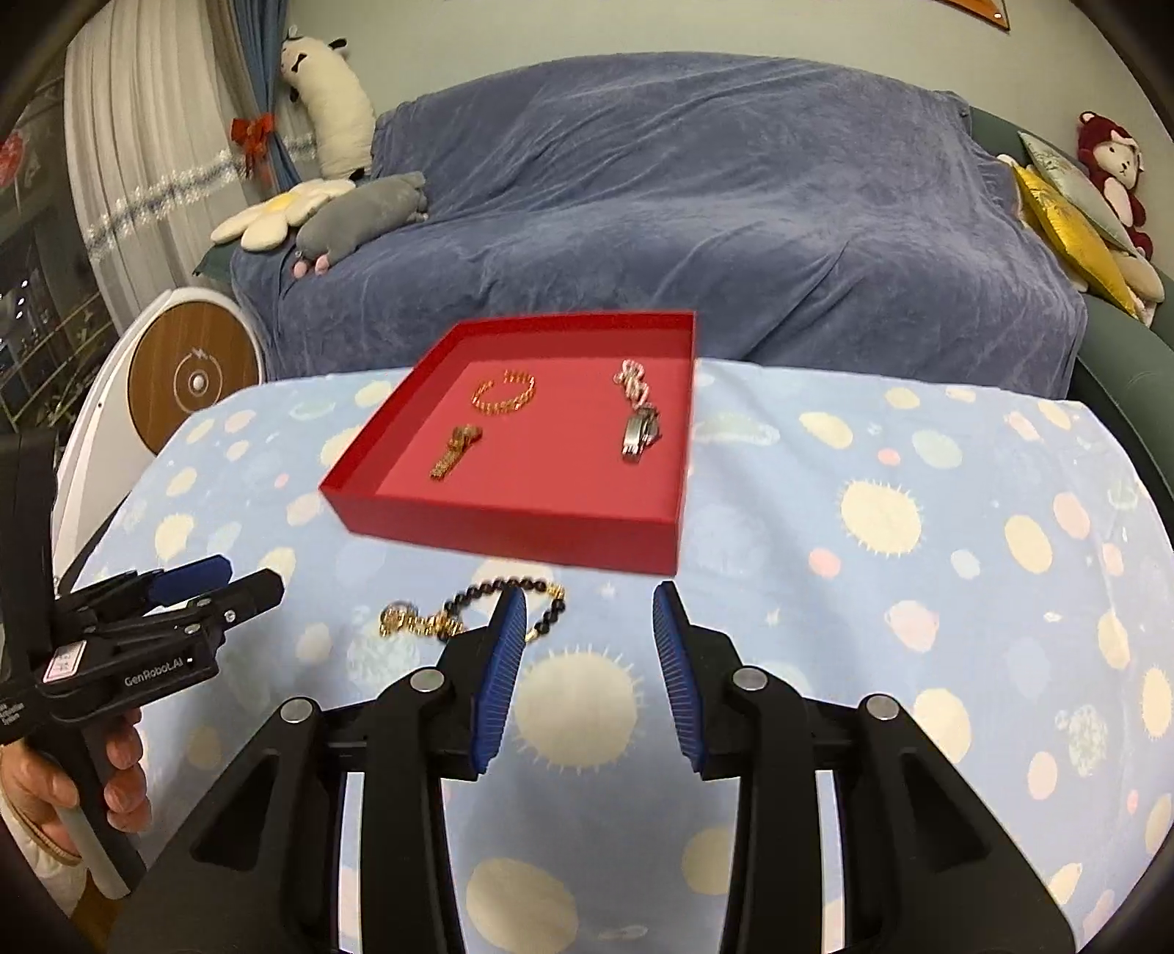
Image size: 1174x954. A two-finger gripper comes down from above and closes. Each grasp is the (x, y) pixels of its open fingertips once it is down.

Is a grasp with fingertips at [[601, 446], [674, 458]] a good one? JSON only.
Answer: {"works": false, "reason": "off_balance"}

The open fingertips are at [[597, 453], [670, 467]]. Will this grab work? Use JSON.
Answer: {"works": false, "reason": "slips"}

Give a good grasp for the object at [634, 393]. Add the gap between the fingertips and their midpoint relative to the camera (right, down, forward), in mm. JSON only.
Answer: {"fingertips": [[619, 409], [672, 404]], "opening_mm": 43, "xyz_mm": [47, -55, 357]}

